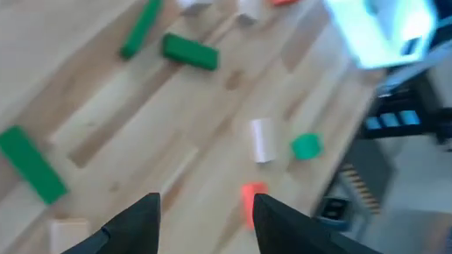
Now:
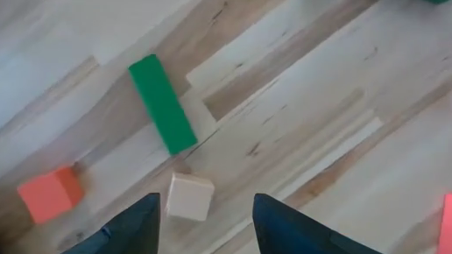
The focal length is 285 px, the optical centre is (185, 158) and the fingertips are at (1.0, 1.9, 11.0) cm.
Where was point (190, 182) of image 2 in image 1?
[68, 224]
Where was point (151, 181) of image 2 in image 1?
[32, 232]
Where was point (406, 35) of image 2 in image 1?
[199, 91]
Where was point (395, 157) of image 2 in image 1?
[210, 170]
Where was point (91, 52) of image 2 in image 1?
out of view
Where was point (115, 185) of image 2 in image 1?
out of view
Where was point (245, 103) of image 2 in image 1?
[101, 152]
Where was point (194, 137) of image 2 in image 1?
[65, 185]
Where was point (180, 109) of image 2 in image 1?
[48, 165]
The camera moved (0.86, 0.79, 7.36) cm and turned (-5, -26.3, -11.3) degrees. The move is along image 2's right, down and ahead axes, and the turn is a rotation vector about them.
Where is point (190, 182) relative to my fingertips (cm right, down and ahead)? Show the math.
Same point in image 1: (68, 224)
Lens distortion: small
With the camera's turn undone = (68, 224) rotated by (5, 26.3, 11.3) degrees = (198, 184)
Shift in x = 198 - 190 = 8 px, too small to triangulate
Depth by eye ≈ 21.8 cm
Right of the camera = (x - centre x) · depth / focal length = (190 - 185) · 21.8 / 285 = 0.4 cm
Down from the camera = (y - centre y) · depth / focal length = (182 - 158) · 21.8 / 285 = 1.8 cm
Offset = (right, down, depth) - fingertips = (0.4, 1.8, 21.8) - (1.0, 1.9, 11.0) = (-0.6, -0.1, 10.8) cm
Is that point where the fingertips would close? no
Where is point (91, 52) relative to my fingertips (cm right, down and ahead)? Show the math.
Same point in image 1: out of view, so can't triangulate
Depth by eye ≈ 21.7 cm
Right of the camera = (x - centre x) · depth / focal length = (91 - 185) · 21.7 / 285 = -7.2 cm
Down from the camera = (y - centre y) · depth / focal length = (52 - 158) · 21.7 / 285 = -8.1 cm
Offset = (right, down, depth) - fingertips = (-7.2, -8.1, 21.7) - (1.0, 1.9, 11.0) = (-8.2, -10.0, 10.7) cm
Is that point where the fingertips would close? no
